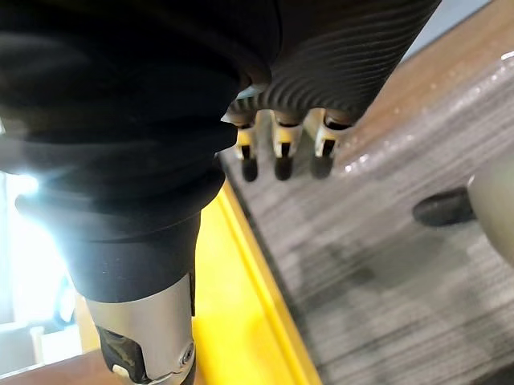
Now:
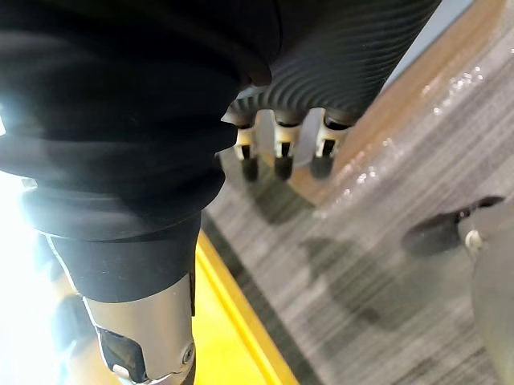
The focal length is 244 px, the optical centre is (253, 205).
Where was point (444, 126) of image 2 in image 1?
[482, 101]
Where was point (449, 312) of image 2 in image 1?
[446, 281]
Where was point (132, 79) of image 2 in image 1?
on the gripper
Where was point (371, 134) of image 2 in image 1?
[407, 96]
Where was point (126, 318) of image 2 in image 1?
on the gripper
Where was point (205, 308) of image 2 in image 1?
[211, 231]
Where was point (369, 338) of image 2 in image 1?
[361, 294]
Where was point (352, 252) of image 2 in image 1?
[360, 214]
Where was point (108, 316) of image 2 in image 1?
on the gripper
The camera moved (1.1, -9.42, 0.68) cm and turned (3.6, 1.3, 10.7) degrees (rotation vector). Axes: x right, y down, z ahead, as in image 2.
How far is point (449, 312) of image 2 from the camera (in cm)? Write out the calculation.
Same point in image 1: (446, 281)
Lens distortion: small
With the camera's turn undone = (446, 281) rotated by (-3.6, -1.3, -10.7) degrees = (452, 260)
Disparity in y = 260 − 312 = -52 px
Pixels from centre = 260 − 205 = 55 px
Depth = (focal length × move down − pixels from centre × move ahead) / disparity = (244 × (-9.42) − 55 × 0.68) / (-52) = (-2298.48 − 37.4) / (-52) = -2335.88 / (-52) = 44.9 cm
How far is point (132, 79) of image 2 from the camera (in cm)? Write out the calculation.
Same point in image 1: it moves with the camera, so can't triangulate
Estimated depth ≈ 4.4 cm
